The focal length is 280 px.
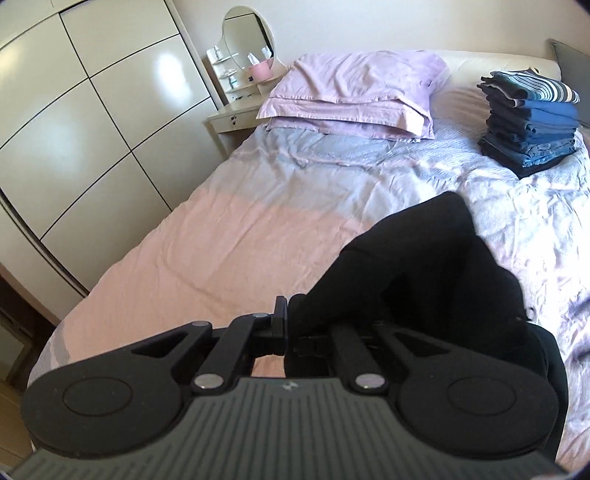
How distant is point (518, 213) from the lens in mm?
442

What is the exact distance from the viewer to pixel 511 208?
0.459 metres

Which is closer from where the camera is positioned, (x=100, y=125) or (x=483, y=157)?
(x=483, y=157)

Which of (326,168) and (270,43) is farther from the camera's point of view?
(270,43)

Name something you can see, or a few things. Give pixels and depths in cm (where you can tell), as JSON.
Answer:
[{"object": "lilac pillows", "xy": [354, 92], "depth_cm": 85.5}, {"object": "white wardrobe", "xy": [74, 122], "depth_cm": 108.2}, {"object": "bed", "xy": [229, 236], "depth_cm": 73.6}, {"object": "black garment", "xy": [424, 266]}]

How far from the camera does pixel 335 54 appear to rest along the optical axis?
3.257ft

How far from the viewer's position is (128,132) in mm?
1395

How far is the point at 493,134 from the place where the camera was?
0.626 m

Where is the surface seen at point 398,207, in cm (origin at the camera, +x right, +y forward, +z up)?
(24.4, 60.1, 7.1)

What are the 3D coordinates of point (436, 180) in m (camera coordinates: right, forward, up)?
(0.368, 0.620, 0.147)

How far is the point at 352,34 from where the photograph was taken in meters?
1.185

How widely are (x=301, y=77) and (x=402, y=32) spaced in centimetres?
64.8

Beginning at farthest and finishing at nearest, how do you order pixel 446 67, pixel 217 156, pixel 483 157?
pixel 217 156
pixel 446 67
pixel 483 157

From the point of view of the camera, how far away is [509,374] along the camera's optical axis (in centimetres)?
4.9

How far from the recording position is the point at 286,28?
1334mm

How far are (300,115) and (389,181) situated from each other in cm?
54.7

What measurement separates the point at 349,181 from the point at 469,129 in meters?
0.474

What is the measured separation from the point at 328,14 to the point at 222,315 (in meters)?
1.589
